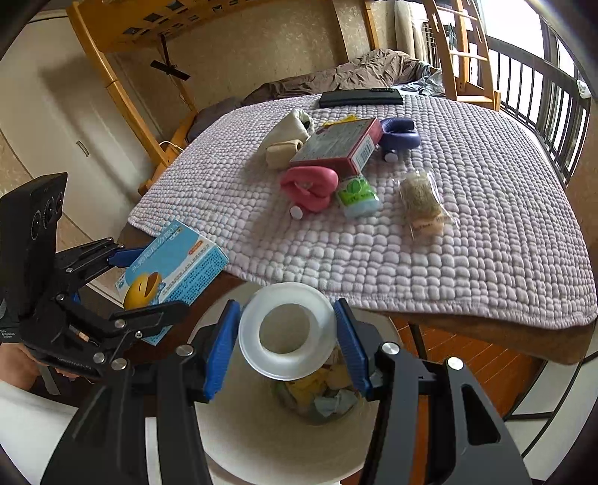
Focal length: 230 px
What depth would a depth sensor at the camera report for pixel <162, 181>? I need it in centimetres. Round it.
Close to 41 centimetres.

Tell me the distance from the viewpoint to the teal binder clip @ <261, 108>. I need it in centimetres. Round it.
I can't see the teal binder clip here.

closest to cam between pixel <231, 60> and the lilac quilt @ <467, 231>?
It looks like the lilac quilt @ <467, 231> is nearer.

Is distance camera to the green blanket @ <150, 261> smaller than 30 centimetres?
The camera can't see the green blanket from here.

